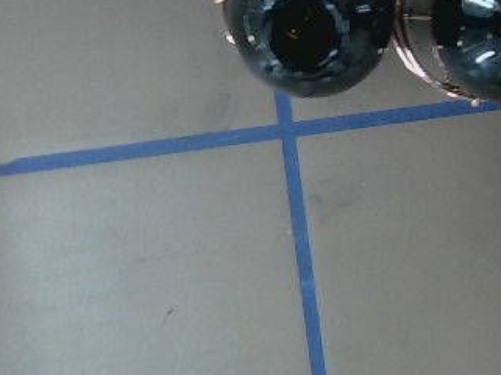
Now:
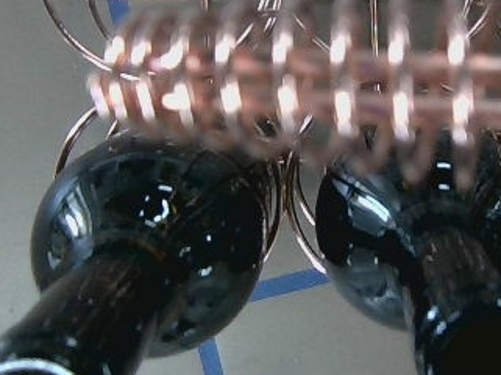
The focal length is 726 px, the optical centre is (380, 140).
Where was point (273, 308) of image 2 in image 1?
[348, 139]
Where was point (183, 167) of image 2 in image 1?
out of view
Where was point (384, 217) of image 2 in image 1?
[490, 5]
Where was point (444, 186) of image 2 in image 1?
out of view
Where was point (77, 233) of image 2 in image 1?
out of view
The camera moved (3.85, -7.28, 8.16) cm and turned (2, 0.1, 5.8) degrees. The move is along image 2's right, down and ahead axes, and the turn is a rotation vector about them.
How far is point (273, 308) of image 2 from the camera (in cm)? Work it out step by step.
Match in image 1: (348, 139)
Lens distortion: small
With the camera's turn undone = (348, 139) rotated by (-2, -0.1, -5.8) degrees = (348, 168)
Disparity in y = 168 − 308 = -140 px
Pixels from centre = 168 − 140 = 28 px
Depth = (focal length × move down − pixels from centre × move ahead) ÷ disparity = (726 × (-7.28) − 28 × 8.16) ÷ (-140) = (-5285.28 − 228.48) ÷ (-140) = -5513.76 ÷ (-140) = 39.4 cm
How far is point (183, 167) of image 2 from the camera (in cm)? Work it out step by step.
Match in image 1: out of view, so can't triangulate
Depth by eye ≈ 22.3 cm
